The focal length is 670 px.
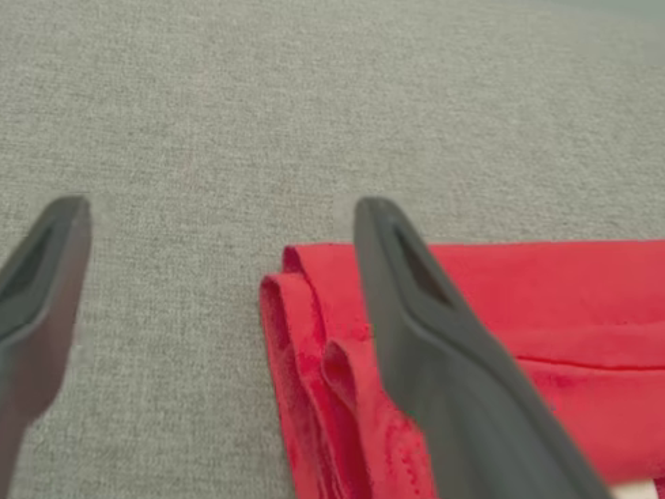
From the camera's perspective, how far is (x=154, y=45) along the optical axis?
0.28 metres

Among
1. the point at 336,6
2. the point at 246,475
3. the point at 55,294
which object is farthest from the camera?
the point at 336,6

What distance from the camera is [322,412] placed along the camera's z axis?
0.17m

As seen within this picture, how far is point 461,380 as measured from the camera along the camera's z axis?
0.255ft

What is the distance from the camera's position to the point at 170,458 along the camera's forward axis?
0.555 feet

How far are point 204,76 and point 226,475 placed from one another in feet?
0.56

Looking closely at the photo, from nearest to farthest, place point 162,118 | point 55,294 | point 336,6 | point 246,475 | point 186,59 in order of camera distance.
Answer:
point 55,294
point 246,475
point 162,118
point 186,59
point 336,6

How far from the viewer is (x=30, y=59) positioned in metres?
0.26

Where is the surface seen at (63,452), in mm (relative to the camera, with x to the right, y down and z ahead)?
(-67, 51, 162)

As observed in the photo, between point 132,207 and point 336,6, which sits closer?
point 132,207

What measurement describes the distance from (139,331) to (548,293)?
0.416ft

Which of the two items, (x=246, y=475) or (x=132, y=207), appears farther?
(x=132, y=207)

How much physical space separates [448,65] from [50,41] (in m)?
0.19

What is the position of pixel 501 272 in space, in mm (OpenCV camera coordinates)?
(52, 7, 224)

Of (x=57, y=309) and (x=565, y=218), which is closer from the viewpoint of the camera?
(x=57, y=309)

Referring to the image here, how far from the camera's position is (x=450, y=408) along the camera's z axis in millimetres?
78

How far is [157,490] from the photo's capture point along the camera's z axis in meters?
0.16

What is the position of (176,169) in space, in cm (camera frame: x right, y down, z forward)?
(-5.6, -2.9, 23.3)

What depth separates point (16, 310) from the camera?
7.8cm

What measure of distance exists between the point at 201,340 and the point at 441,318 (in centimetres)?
12.0

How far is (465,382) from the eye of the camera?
0.08 metres

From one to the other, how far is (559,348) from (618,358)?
0.056 ft

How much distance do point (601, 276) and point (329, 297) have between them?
0.10m
